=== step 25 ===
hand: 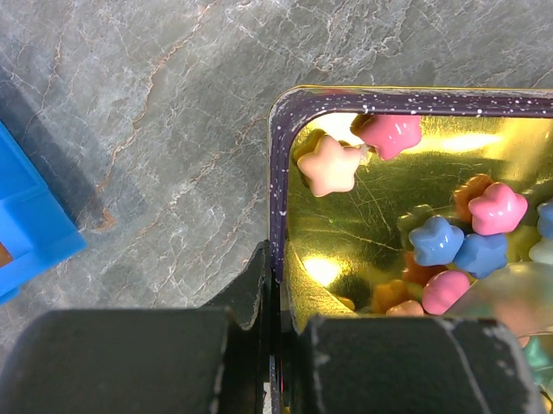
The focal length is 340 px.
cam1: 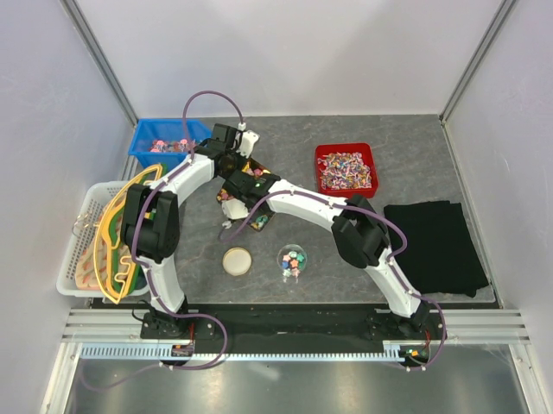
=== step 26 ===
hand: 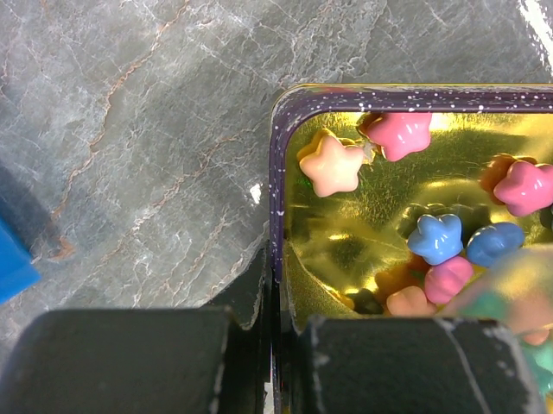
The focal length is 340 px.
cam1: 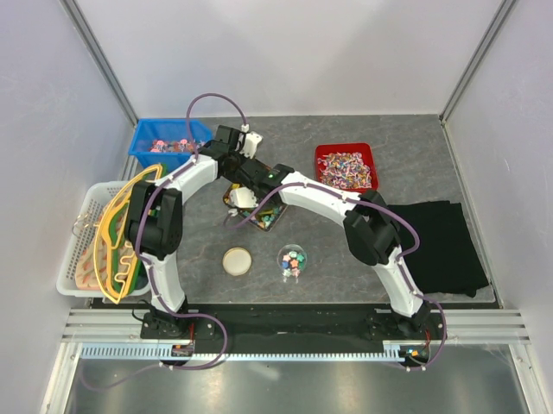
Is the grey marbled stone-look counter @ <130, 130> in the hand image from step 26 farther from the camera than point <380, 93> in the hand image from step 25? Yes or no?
Yes.

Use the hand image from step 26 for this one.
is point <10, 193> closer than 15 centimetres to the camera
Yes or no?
No.

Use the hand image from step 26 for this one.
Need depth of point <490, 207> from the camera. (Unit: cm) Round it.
16

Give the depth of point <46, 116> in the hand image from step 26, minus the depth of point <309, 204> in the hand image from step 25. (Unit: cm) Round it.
3

